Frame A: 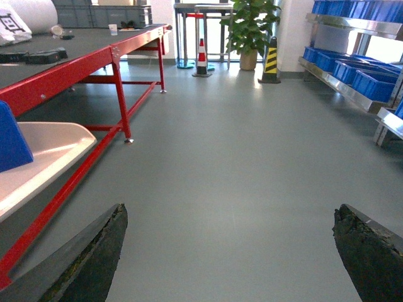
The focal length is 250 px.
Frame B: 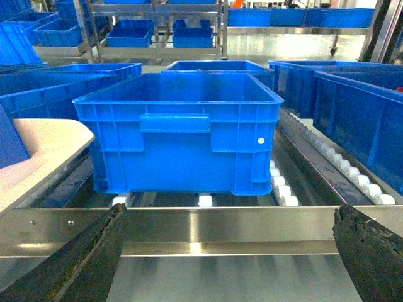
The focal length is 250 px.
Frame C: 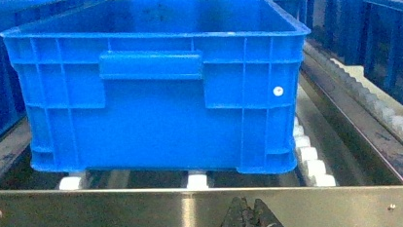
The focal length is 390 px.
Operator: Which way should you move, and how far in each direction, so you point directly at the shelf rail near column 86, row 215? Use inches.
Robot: left by 5.4, then down by 8.3
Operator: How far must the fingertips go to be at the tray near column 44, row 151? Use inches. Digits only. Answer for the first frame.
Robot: 12.9
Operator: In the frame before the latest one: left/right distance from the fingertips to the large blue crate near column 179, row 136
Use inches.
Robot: left by 2.1
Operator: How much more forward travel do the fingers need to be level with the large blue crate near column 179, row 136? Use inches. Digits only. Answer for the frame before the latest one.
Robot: 10.9
